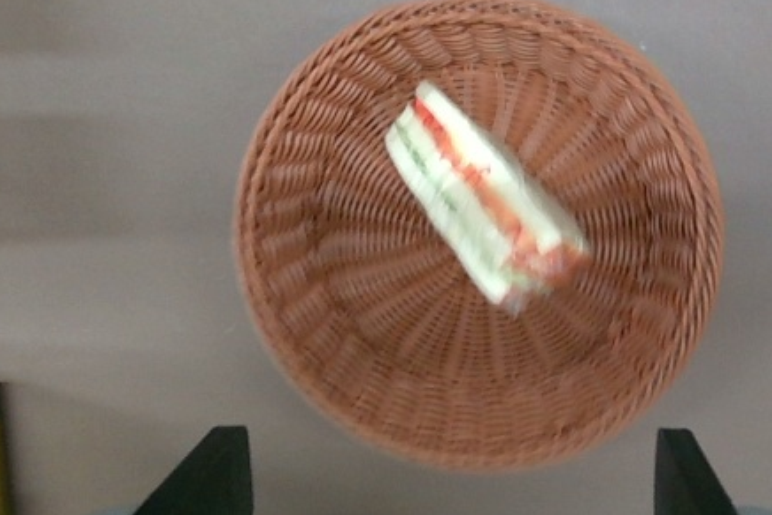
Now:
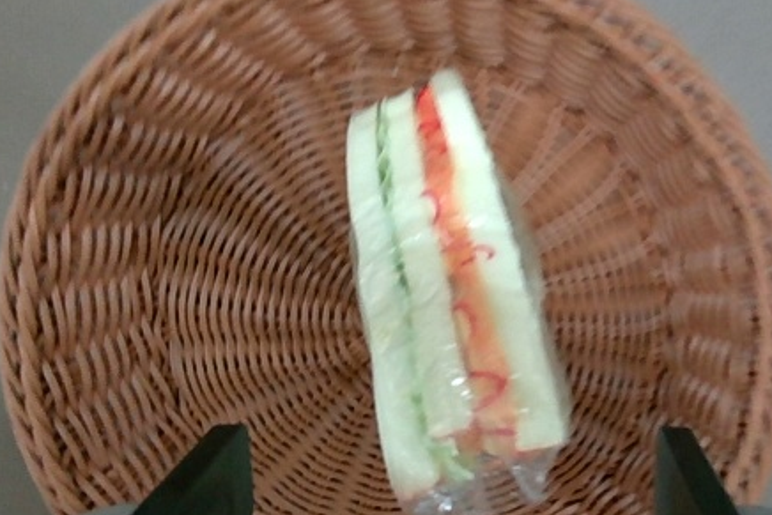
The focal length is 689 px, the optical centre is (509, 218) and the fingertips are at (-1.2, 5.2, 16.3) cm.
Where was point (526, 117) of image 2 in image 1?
[482, 82]
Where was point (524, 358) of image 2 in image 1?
[524, 210]
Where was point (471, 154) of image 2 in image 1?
[456, 122]
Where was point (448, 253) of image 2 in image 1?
[467, 180]
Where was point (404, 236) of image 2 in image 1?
[441, 184]
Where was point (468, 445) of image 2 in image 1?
[518, 266]
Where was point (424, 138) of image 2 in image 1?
[428, 127]
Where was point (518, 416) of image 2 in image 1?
[535, 239]
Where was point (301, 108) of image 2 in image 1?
[356, 147]
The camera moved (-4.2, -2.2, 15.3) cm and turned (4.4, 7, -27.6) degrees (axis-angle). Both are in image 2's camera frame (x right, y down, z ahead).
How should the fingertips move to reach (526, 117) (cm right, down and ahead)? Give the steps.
Match in image 1: (482, 82)
Lens distortion: small
Corrected for the turn = (482, 82) rotated by (-4.4, -7, 27.6) degrees = (455, 117)
Parallax in x = 455 - 526 = -71 px
Pixels from centre = 455 - 509 = -54 px
Depth = (focal length * move right - pixels from centre * move ahead) / parallax = (689 * (-4.2) - (-54) * 15.3) / (-71) = (-2893.8 - (-826.2)) / (-71) = -2067.6 / (-71) = 29.1 cm
Right of the camera = (x - centre x) * depth / focal length = (526 - 509) * 29.1 / 689 = 0.7 cm
Down from the camera = (y - centre y) * depth / focal length = (117 - 218) * 29.1 / 689 = -4.3 cm
Offset = (right, down, depth) - fingertips = (0.7, -4.3, 29.1) - (-1.2, 5.2, 16.3) = (1.9, -9.5, 12.8) cm
Between the fingers? no
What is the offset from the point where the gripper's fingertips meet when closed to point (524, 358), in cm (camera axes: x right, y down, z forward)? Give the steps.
Match in image 1: (524, 210)
Lens distortion: small
Corrected for the turn = (524, 210) rotated by (-4.4, -7, 27.6) degrees = (432, 249)
Parallax in y = 249 - 358 = -109 px
Pixels from centre = 249 - 218 = 31 px
Depth = (focal length * move down - pixels from centre * move ahead) / parallax = (689 * (-2.2) - 31 * 15.3) / (-109) = (-1515.8 - 474.3) / (-109) = -1990.1 / (-109) = 18.3 cm
Right of the camera = (x - centre x) * depth / focal length = (524 - 509) * 18.3 / 689 = 0.4 cm
Down from the camera = (y - centre y) * depth / focal length = (358 - 218) * 18.3 / 689 = 3.7 cm
Offset = (right, down, depth) - fingertips = (0.4, 3.7, 18.3) - (-1.2, 5.2, 16.3) = (1.6, -1.5, 2.0) cm
Between the fingers? no
